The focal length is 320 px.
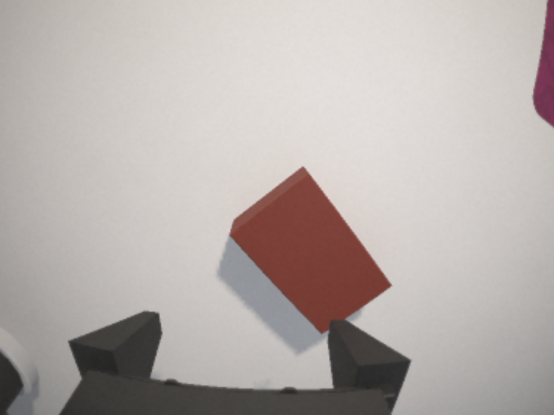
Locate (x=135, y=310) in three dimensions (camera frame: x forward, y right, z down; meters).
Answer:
(0.216, -0.106, 0.079)

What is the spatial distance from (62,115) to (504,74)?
1.027ft

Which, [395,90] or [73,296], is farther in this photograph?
[73,296]

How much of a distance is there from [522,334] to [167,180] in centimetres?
36.2

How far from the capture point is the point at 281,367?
235mm

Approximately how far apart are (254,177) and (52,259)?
0.561ft

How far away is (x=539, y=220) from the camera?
0.693ft

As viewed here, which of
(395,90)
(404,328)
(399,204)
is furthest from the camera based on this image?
(404,328)

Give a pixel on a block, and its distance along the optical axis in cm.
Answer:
(309, 251), 17.6 cm

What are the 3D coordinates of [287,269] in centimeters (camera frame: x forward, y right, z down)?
(17.8, 0.6, 3.5)

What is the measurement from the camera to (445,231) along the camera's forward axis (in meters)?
0.208

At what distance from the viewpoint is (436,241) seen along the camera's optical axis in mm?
210

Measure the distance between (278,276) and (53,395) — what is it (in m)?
0.304

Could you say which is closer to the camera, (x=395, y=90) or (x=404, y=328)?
(x=395, y=90)

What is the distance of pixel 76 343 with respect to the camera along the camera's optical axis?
8.4 centimetres

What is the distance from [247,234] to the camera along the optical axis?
0.563 feet

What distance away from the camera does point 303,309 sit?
7.34 inches

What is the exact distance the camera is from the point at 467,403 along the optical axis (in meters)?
0.271
